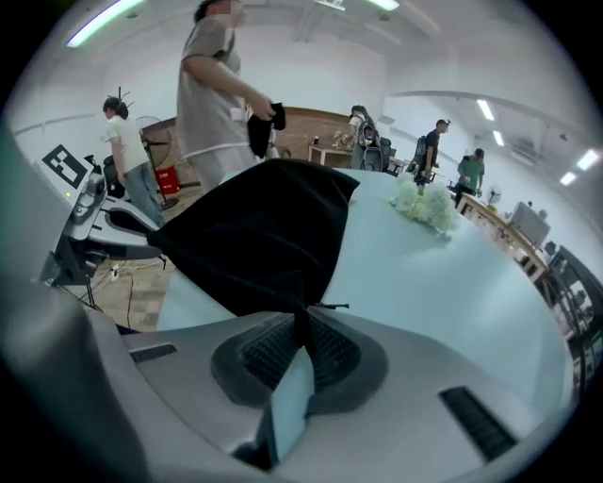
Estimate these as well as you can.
Query: Between the point at column 336, row 139 and the point at column 418, row 270, which is nearer the lens?
Result: point at column 418, row 270
Query: Between the point at column 327, row 134 and the point at column 429, row 190, which is nearer the lens?
Result: point at column 429, row 190
Query: Distance of the point at column 188, row 167 from the lens, in m? Leave out the unit.
Result: 2.23
Query: Could you estimate how far the point at column 348, row 151 is from the camera, in m? Leave out the unit.
Result: 2.23
Query: How far are the point at column 188, row 167 and the point at column 429, row 190 from each other, in m? Leave out the unit.
Result: 3.49
Query: What's the depth of the point at column 322, row 135 in this frame, in m? Leave out the unit.
Result: 2.48
